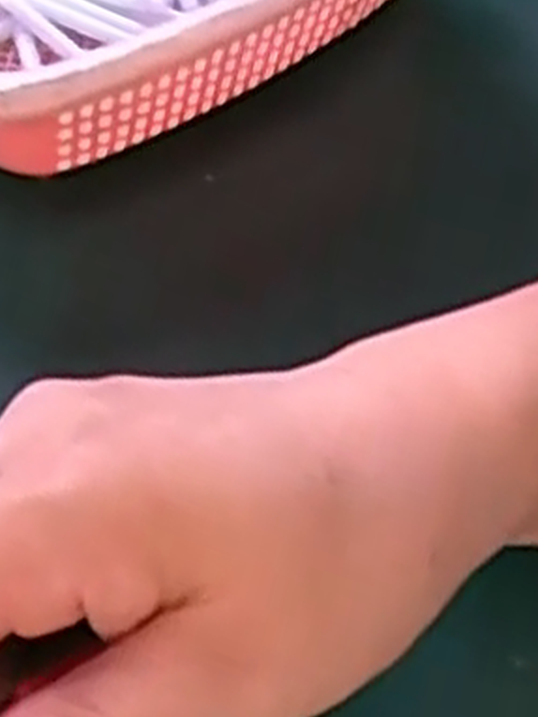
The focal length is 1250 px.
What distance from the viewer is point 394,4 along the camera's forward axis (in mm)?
409

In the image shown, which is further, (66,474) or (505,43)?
(505,43)

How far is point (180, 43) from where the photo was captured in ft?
1.039

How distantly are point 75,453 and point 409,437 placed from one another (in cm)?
6.2

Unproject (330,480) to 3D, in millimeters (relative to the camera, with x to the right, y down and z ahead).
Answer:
(10, 20, 221)

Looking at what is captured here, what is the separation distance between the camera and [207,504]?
8.19 inches

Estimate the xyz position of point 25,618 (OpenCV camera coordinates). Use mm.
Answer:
(-40, 42, 208)

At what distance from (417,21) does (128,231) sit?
119 mm

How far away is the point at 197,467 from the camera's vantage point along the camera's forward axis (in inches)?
8.33

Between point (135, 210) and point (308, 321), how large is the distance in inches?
2.62

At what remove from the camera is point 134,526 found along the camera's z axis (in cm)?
20.6

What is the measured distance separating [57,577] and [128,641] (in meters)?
0.017

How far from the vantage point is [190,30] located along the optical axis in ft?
1.033

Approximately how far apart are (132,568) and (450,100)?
252mm

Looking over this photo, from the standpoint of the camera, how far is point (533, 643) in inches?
13.10

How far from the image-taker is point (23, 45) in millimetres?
392

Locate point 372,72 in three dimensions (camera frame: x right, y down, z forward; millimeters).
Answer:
(34, -94, 407)

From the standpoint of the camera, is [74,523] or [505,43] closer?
[74,523]

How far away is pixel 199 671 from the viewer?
0.209 metres

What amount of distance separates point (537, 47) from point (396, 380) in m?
0.213
